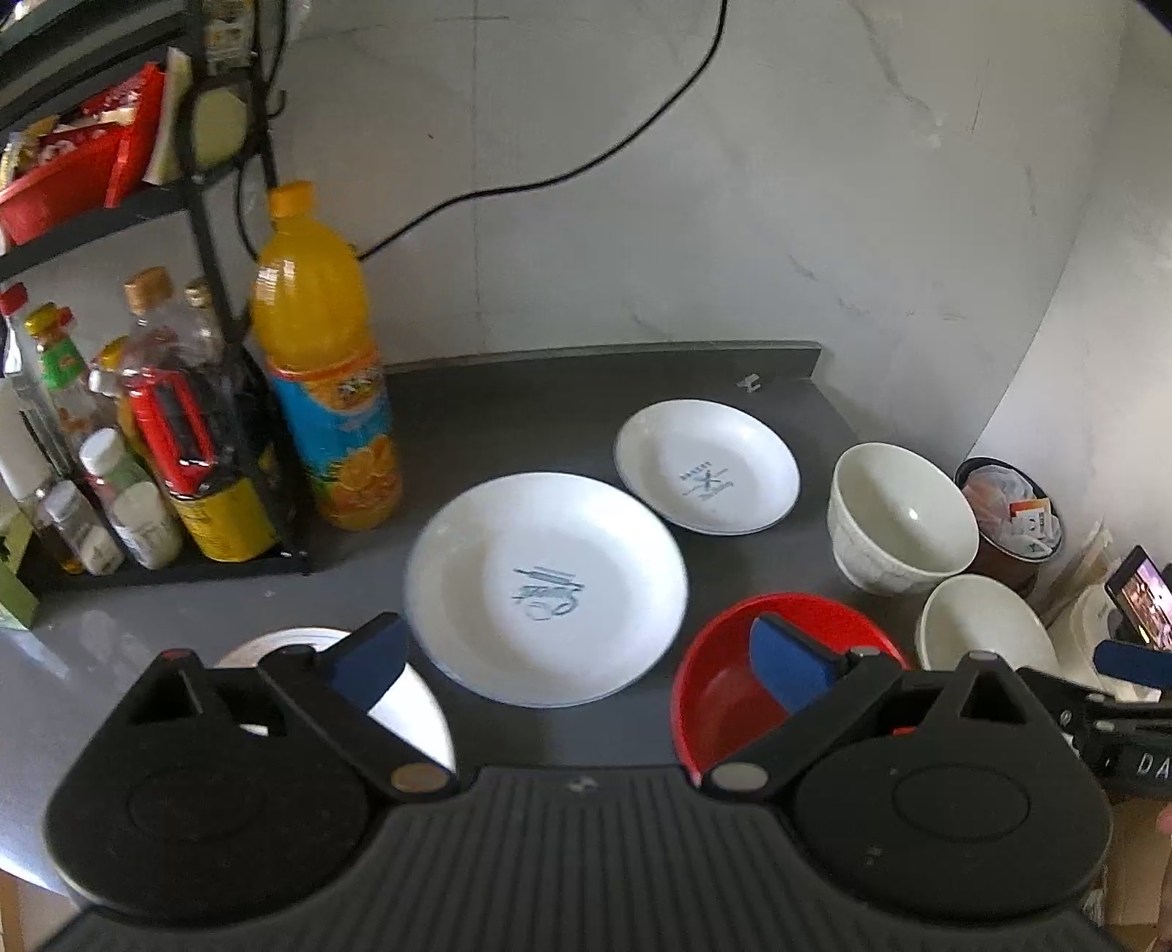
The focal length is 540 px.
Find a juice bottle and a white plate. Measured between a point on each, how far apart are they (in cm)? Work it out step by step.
Juice bottle: pixel (311, 305), depth: about 29.7 cm
White plate: pixel (547, 589), depth: about 41.7 cm
Gap in the image plane: about 24.0 cm
Depth gap = 41.7 - 29.7 = 12.0 cm
Distance = sqrt(gap in the image plane^2 + depth gap^2) = sqrt(24.0^2 + 12.0^2) = 26.8 cm
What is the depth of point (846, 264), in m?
0.560
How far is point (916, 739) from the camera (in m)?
0.060
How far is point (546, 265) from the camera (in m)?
0.499
